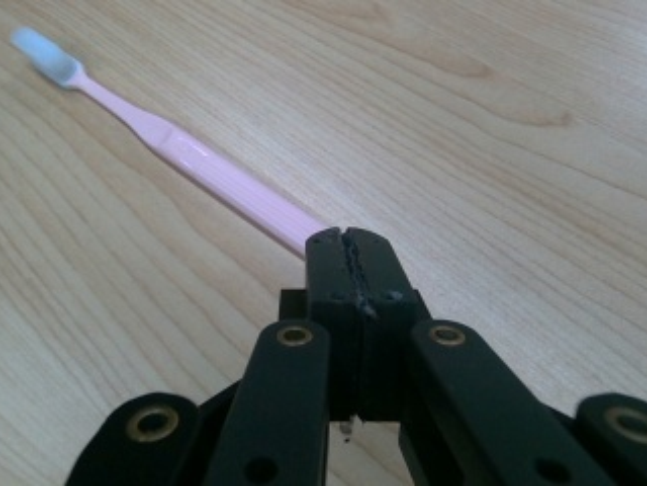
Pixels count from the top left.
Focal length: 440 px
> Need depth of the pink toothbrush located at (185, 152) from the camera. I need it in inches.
6.6 in
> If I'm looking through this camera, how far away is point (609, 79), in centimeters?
15.9 cm
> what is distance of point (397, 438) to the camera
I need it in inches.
5.1 in
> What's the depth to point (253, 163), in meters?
0.164 m
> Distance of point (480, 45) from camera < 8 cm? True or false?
False
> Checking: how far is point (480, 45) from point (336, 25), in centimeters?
5.7 cm
